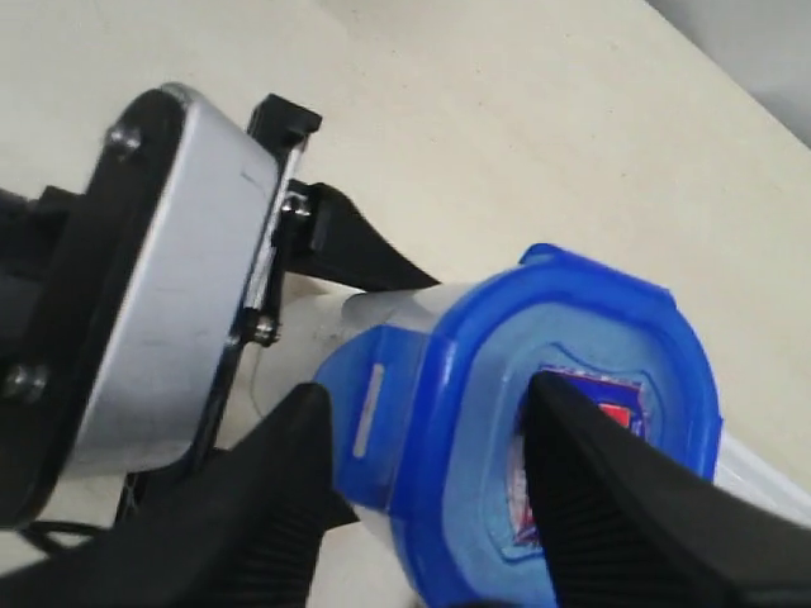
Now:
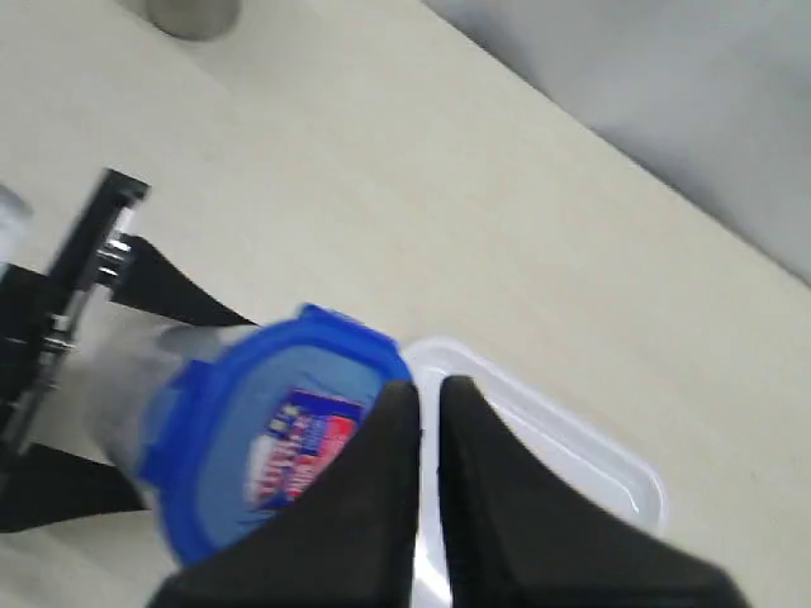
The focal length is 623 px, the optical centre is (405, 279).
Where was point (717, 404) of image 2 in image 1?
out of view
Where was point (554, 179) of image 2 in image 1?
[718, 155]
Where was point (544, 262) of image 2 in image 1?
[710, 255]
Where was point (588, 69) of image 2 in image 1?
[766, 24]
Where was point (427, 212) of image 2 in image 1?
[580, 191]
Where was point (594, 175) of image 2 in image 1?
[761, 151]
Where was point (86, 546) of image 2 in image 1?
hidden
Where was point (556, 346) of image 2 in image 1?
[728, 355]
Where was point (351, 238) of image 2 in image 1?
[497, 222]
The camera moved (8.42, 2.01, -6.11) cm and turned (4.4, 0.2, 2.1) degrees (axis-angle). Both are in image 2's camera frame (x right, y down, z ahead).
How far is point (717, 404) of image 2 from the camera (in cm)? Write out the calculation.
Match in image 1: out of view, so can't triangulate
Depth: about 43.6 cm
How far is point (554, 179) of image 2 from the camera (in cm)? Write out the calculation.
Match in image 1: (718, 155)
Lens distortion: small
Corrected for the turn = (718, 155) rotated by (-4.4, -0.2, -2.1) degrees = (707, 193)
Parallax in x = 707 - 554 = 153 px
Pixels from centre = 707 - 405 = 302 px
Depth = (focal length * move right - pixels from centre * move ahead) / parallax = (623 * 8.42 - 302 * (-6.11)) / 153 = (5245.66 - (-1845.22)) / 153 = 7090.88 / 153 = 46.3 cm
